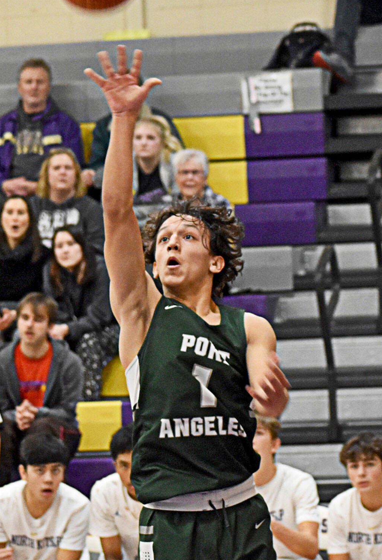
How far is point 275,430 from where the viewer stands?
31.2ft

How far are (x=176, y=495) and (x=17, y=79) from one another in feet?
34.9

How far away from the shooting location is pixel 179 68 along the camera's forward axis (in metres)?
17.4

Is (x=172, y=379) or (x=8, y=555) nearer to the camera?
(x=172, y=379)

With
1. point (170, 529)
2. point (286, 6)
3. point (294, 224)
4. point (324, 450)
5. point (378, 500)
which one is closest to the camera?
point (170, 529)

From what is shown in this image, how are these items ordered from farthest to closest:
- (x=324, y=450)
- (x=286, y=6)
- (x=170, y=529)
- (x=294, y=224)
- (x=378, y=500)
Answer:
(x=286, y=6) → (x=294, y=224) → (x=324, y=450) → (x=378, y=500) → (x=170, y=529)

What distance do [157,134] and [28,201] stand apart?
125 centimetres

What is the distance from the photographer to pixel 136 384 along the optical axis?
5813mm

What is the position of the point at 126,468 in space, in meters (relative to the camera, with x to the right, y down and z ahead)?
(-0.30, 0.87, 9.58)

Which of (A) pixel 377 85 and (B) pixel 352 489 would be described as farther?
(A) pixel 377 85

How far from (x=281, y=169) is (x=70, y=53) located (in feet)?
11.5

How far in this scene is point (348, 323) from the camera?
43.4 ft

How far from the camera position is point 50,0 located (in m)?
18.6

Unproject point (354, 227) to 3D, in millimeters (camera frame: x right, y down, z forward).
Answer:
(1166, -375, 14723)

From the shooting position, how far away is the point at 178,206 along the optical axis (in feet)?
20.9

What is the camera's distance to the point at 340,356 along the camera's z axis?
12.7 m

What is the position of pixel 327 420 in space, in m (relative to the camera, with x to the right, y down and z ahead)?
(0.79, 0.82, 12.02)

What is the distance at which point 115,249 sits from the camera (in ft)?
19.0

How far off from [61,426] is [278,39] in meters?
7.49

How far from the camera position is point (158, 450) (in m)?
5.65

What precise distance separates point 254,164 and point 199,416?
9.47 meters

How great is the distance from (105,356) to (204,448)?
679 centimetres
